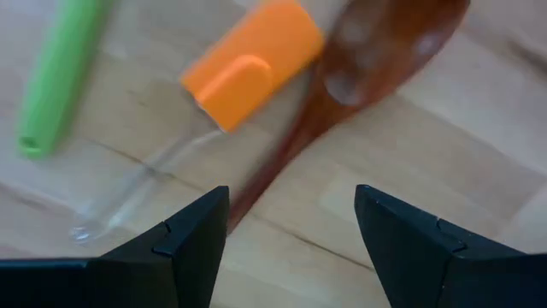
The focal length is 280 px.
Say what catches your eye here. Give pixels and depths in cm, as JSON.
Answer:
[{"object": "orange spatula", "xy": [252, 64], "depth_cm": 11.7}, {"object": "brown wooden spoon", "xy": [376, 51], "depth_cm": 11.3}]

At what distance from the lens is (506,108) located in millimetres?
127

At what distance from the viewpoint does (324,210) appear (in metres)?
0.152

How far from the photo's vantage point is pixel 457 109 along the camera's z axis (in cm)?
12.8

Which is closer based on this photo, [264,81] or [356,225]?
[264,81]

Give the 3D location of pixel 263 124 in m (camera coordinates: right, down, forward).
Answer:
(-0.004, -0.013, 0.133)

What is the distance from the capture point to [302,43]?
0.381ft

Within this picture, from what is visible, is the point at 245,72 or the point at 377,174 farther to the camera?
the point at 377,174

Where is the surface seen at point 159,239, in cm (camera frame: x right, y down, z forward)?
(-2.6, 2.0, 6.5)

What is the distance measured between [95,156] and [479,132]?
191mm

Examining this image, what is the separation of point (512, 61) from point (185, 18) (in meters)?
0.141

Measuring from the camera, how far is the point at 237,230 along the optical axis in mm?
158

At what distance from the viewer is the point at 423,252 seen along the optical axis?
6.8 cm

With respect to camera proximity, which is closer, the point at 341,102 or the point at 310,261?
the point at 341,102

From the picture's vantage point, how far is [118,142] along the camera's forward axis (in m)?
0.139

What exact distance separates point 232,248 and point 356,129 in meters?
0.098

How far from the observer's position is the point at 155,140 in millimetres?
138

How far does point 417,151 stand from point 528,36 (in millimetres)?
63
